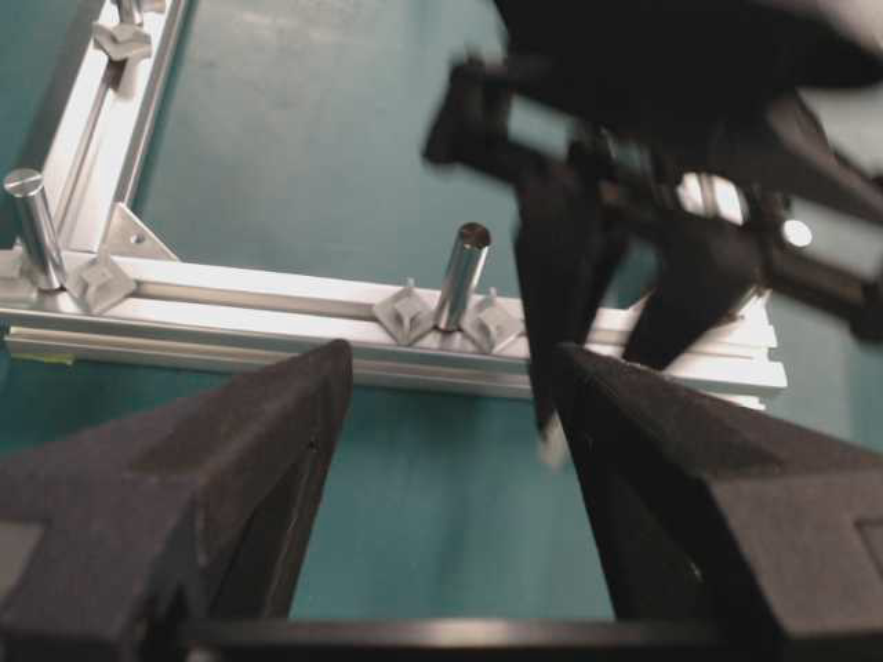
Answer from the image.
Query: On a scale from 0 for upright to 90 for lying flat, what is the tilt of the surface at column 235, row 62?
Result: About 90 degrees
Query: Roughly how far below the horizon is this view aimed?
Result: About 55 degrees
